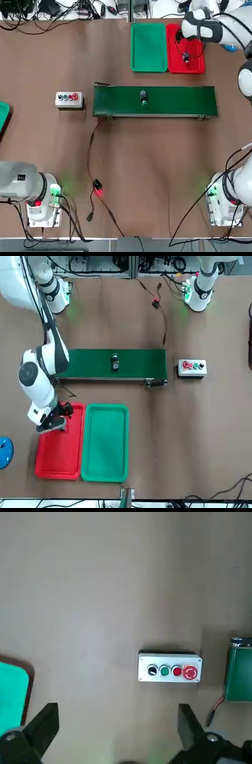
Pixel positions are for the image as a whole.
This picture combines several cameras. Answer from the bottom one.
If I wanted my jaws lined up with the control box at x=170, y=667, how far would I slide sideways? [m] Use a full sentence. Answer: The lateral move that lines the hand up with the control box at x=170, y=667 is 0.109 meters right.
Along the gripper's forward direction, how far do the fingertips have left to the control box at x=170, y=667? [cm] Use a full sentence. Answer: Counting only the direction the gripper points, the control box at x=170, y=667 is ahead of the jaw tips by 38.9 centimeters.
